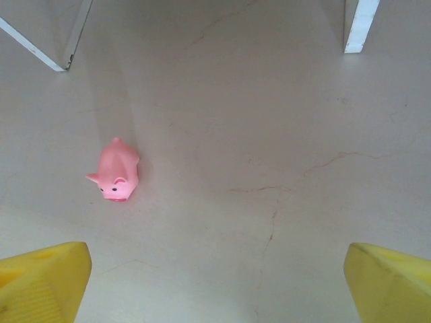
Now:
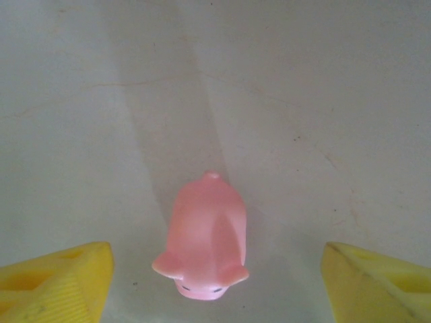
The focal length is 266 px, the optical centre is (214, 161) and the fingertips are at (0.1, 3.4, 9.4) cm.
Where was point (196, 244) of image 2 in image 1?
[105, 168]
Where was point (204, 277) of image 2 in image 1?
[106, 181]
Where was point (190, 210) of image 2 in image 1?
[104, 154]
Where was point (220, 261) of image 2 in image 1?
[115, 175]
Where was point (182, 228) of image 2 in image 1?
[101, 163]
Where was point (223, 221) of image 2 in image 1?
[117, 157]
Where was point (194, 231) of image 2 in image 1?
[105, 162]
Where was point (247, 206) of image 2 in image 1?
[144, 160]
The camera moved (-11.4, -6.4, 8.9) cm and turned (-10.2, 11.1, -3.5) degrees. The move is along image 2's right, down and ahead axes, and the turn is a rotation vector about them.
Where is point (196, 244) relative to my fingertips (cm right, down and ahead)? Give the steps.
Match in image 1: (105, 168)
Lens distortion: small
With the camera's turn undone = (105, 168) rotated by (10.2, -11.1, 3.5) degrees = (38, 109)
Parallax in x = 38 - 196 = -158 px
Pixels from centre = 38 - 214 = -176 px
Depth = (focal length × move right - pixels from centre × move ahead) / parallax = (266 × (-11.4) - (-176) × 8.9) / (-158) = (-3032.4 - (-1566.4)) / (-158) = -1466 / (-158) = 9.3 cm
Right of the camera = (x - centre x) × depth / focal length = (196 - 214) × 9.3 / 266 = -0.6 cm
Down from the camera = (y - centre y) × depth / focal length = (244 - 161) × 9.3 / 266 = 2.9 cm
From the fingertips = (right, down, depth) - fingertips = (-0.6, 2.9, 9.3) - (0.1, 3.4, 9.4) = (-0.7, -0.5, -0.1) cm
Between the fingers? yes
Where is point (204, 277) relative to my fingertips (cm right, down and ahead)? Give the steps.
Match in image 1: (106, 181)
Lens distortion: small
With the camera's turn undone = (106, 181) rotated by (10.2, -11.1, 3.5) degrees = (39, 124)
Parallax in x = 39 - 204 = -165 px
Pixels from centre = 39 - 214 = -175 px
Depth = (focal length × move right - pixels from centre × move ahead) / parallax = (266 × (-11.4) - (-175) × 8.9) / (-165) = (-3032.4 - (-1557.5)) / (-165) = -1474.9 / (-165) = 8.9 cm
Right of the camera = (x - centre x) × depth / focal length = (204 - 214) × 8.9 / 266 = -0.3 cm
Down from the camera = (y - centre y) × depth / focal length = (277 - 161) × 8.9 / 266 = 3.9 cm
From the fingertips = (right, down, depth) - fingertips = (-0.3, 3.9, 8.9) - (0.1, 3.4, 9.4) = (-0.4, 0.5, -0.5) cm
Between the fingers? yes
